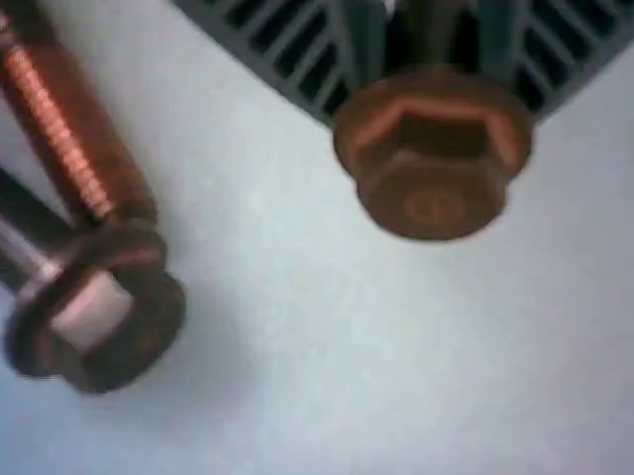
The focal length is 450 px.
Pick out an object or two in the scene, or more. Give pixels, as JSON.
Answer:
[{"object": "bolt", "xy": [430, 159]}]

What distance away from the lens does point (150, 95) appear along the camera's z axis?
13.8cm
